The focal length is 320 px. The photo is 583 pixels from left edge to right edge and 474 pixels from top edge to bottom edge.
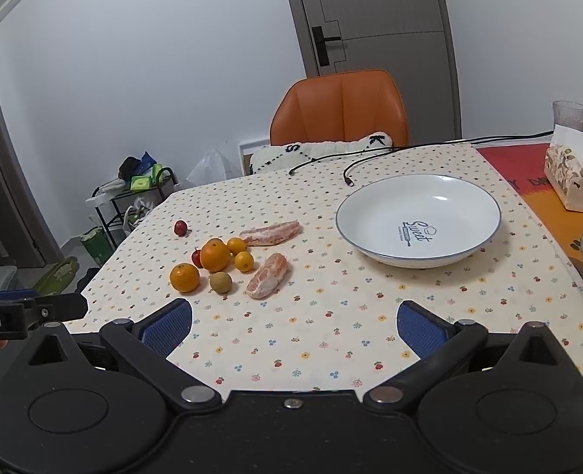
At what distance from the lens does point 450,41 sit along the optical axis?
141.5 centimetres

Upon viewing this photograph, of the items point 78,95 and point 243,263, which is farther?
point 78,95

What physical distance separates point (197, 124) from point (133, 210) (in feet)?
2.277

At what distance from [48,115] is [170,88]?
116.0 centimetres

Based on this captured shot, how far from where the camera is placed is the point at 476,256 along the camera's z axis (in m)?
0.323

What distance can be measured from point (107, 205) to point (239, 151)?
1107 millimetres

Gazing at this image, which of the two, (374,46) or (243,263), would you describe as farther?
(374,46)

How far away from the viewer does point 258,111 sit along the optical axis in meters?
1.790

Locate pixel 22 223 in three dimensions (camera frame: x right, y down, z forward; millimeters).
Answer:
(-2429, -98, 2141)

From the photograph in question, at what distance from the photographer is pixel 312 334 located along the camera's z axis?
294 millimetres

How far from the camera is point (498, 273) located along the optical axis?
0.954ft

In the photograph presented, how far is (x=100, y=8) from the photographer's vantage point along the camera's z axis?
4.665 feet

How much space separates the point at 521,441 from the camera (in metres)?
0.036

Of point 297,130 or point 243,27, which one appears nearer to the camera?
point 297,130

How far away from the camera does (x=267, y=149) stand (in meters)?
1.036

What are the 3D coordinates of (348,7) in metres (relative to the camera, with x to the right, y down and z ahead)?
(0.312, -1.241, 1.403)

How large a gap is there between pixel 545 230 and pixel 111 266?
0.663 metres

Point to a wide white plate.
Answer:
(477, 238)
